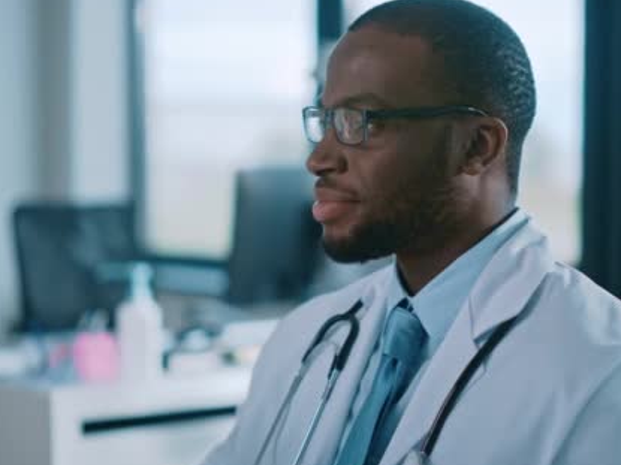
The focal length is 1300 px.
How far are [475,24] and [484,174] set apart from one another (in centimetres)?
17

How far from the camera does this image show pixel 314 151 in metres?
1.51

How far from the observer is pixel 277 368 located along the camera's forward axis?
5.71ft

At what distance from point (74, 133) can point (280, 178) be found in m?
2.56

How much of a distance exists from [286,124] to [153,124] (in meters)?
0.76

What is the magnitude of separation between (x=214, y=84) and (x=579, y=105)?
1.90 meters

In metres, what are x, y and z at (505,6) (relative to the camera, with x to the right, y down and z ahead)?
(0.58, -0.68, 3.89)

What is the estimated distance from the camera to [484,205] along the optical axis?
150cm

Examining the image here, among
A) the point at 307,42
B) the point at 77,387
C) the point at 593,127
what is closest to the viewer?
the point at 77,387

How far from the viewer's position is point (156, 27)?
5478mm

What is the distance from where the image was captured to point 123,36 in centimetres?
552

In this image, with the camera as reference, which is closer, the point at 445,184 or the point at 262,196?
the point at 445,184

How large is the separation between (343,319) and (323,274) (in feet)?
4.55

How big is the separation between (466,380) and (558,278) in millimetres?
159

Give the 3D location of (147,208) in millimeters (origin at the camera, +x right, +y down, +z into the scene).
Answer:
(-703, -103, 5599)

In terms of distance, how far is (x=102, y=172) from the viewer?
216 inches

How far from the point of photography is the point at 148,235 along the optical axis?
18.4 feet

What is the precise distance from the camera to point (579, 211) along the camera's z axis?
378cm

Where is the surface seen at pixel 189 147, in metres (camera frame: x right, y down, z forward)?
(-0.50, -0.35, 5.38)

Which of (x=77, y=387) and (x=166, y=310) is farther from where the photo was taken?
(x=166, y=310)

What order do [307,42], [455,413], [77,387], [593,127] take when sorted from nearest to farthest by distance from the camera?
1. [455,413]
2. [77,387]
3. [593,127]
4. [307,42]

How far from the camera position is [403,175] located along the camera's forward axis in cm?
147
